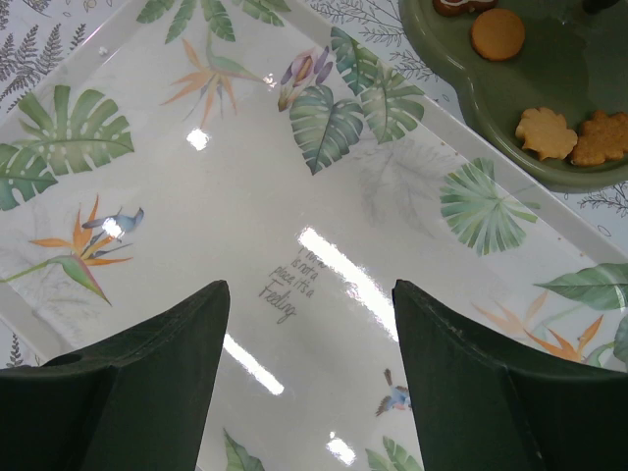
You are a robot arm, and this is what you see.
Question: What's the 3D distance the spot at <465, 103> to the spot at <54, 201>? Measure in millimetres.
Answer: around 312 mm

Question: What's the distance to the spot at <437, 62> from the camera position? Measure in millimetres.
Answer: around 293 mm

Question: Checking: how far is the spot at <465, 103> from my camera right now? Measure in millimetres.
Answer: around 289 mm

Question: Quick check: how far is the spot at <120, 280> from the spot at <437, 62>? Measure in millimetres.
Answer: around 283 mm

Question: What's the spatial distance between the spot at <288, 98> and the spot at <346, 342>? Measure in millimetres.
Answer: around 183 mm

Question: Quick one: depth of the spot at <120, 280>? Measure in millimetres.
Answer: around 268 mm

Question: Depth to the spot at <54, 201>, please. Measure in millimetres.
Answer: around 277 mm

Question: between the spot at <416, 53> and the spot at <346, 342> which is further from camera
Answer: the spot at <416, 53>

